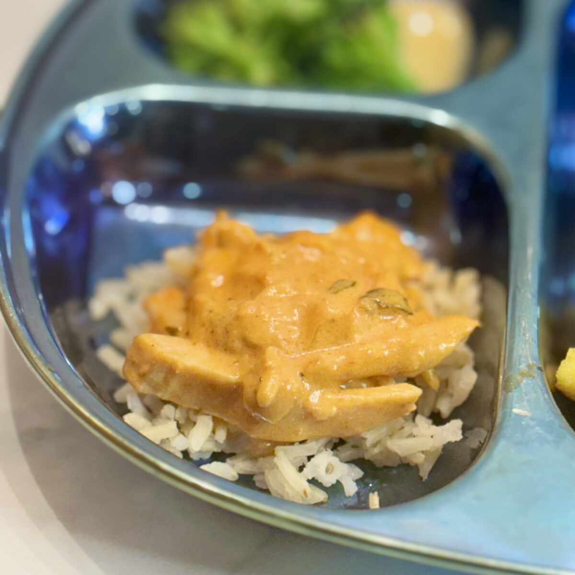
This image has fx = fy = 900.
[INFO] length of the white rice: 77 millimeters.
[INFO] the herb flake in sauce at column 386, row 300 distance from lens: 179 millimeters.
